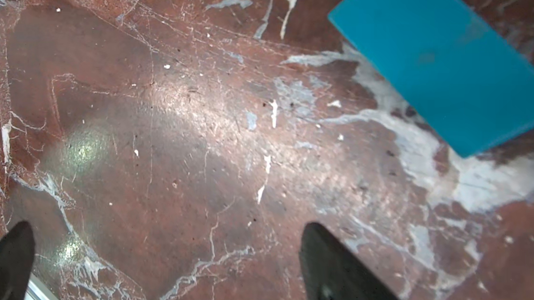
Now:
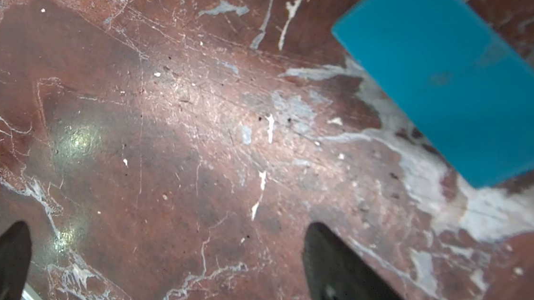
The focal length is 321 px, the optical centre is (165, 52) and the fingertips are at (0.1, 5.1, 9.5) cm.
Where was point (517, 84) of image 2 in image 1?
[497, 61]
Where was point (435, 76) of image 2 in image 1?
[423, 55]
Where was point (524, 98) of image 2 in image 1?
[504, 73]
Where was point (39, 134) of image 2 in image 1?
[53, 129]
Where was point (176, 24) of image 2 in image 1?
[184, 19]
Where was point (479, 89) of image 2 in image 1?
[462, 66]
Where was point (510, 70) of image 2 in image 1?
[490, 48]
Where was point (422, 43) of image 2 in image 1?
[410, 26]
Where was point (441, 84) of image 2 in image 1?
[428, 63]
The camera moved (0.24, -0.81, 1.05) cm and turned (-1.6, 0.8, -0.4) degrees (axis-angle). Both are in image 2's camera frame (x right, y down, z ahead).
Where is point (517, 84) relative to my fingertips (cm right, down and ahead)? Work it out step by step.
In image 1: (497, 61)
Lens distortion: small
With the camera's turn undone = (497, 61) rotated by (1.6, -0.8, 0.4) degrees = (488, 54)
Shift in y = 54 − 84 = -30 px
Pixels from centre = 54 − 52 = 2 px
Depth = (focal length × move down − pixels from centre × move ahead) / shift = (321 × (-0.81) − 2 × 1.05) / (-30) = (-260.01 − 2.1) / (-30) = -262.11 / (-30) = 8.7 cm
Right of the camera = (x − centre x) × depth / focal length = (517 − 165) × 8.7 / 321 = 9.5 cm
Down from the camera = (y − centre y) × depth / focal length = (84 − 52) × 8.7 / 321 = 0.9 cm
From the fingertips = (right, down, depth) − fingertips = (9.5, 0.9, 8.7) − (0.1, 5.1, 9.5) = (9.4, -4.2, -0.8) cm
Would closing now pinch that exact spot? no
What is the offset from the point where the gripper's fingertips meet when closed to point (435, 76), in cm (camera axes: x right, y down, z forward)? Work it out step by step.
In image 1: (423, 55)
Lens distortion: small
With the camera's turn undone = (423, 55) rotated by (1.6, -0.8, 0.4) degrees = (416, 48)
Shift in y = 48 − 76 = -28 px
Pixels from centre = 48 − 52 = -4 px
Depth = (focal length × move down − pixels from centre × move ahead) / shift = (321 × (-0.81) − (-4) × 1.05) / (-28) = (-260.01 − (-4.2)) / (-28) = -255.81 / (-28) = 9.1 cm
Right of the camera = (x − centre x) × depth / focal length = (435 − 165) × 9.1 / 321 = 7.7 cm
Down from the camera = (y − centre y) × depth / focal length = (76 − 52) × 9.1 / 321 = 0.7 cm
From the fingertips = (right, down, depth) − fingertips = (7.7, 0.7, 9.1) − (0.1, 5.1, 9.5) = (7.6, -4.4, -0.4) cm
Would closing now pinch that exact spot? no
